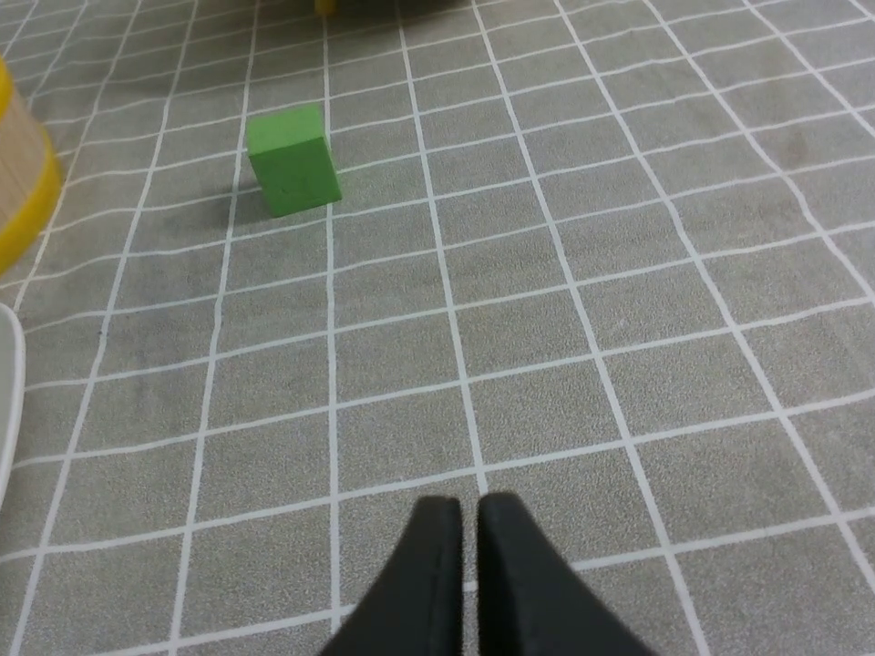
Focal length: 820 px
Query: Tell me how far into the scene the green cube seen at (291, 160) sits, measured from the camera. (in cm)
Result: Roughly 36.2 cm
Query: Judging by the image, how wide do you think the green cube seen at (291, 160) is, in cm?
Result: Roughly 3.3 cm
